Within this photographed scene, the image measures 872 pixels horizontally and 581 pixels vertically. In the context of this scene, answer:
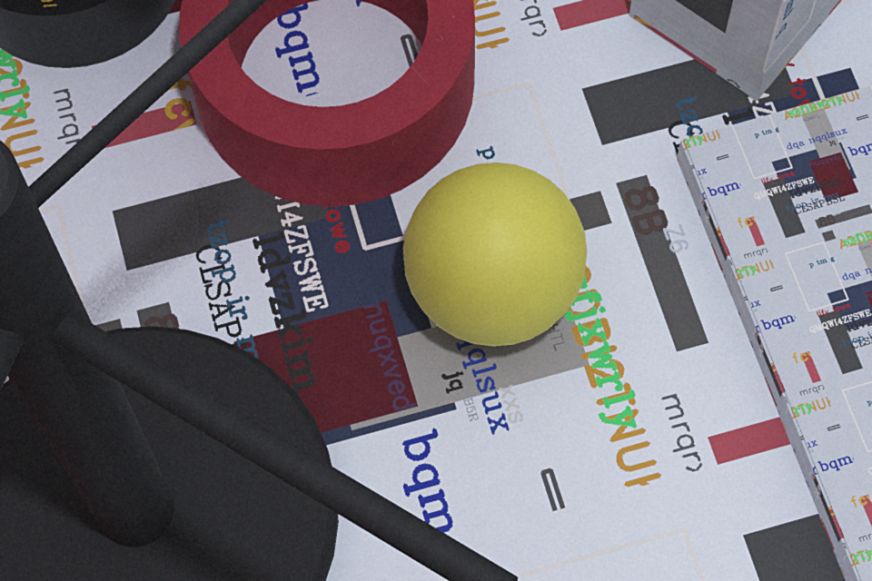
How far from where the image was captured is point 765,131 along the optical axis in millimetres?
745

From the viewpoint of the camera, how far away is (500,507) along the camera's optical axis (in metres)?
0.705

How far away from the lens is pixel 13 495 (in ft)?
2.279

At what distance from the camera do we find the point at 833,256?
0.724m

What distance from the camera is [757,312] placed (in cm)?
71.6

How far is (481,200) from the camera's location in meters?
0.680

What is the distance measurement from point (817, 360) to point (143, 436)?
247mm

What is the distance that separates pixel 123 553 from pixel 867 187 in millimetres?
306

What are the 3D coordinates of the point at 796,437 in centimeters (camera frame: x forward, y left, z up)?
(70.3, -13.0, -5.3)

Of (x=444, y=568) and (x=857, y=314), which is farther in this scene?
(x=857, y=314)

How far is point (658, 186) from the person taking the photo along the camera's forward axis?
75.5 centimetres

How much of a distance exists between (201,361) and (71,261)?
7.3 cm

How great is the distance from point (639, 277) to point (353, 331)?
0.110m

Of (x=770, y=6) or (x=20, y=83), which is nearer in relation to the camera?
(x=770, y=6)

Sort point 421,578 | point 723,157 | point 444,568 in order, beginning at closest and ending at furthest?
point 444,568 < point 421,578 < point 723,157

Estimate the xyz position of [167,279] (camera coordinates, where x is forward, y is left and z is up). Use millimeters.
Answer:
(742, 102, 4)

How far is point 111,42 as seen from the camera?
30.31 inches

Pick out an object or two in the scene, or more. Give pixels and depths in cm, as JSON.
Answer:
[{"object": "ball", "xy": [495, 253], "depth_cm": 67.4}]
